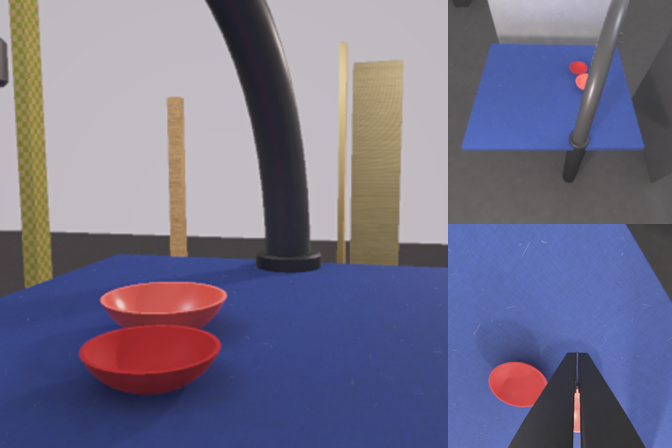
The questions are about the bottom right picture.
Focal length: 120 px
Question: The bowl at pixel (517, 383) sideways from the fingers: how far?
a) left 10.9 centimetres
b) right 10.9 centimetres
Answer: a

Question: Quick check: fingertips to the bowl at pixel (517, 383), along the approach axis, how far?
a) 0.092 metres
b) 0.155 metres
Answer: a

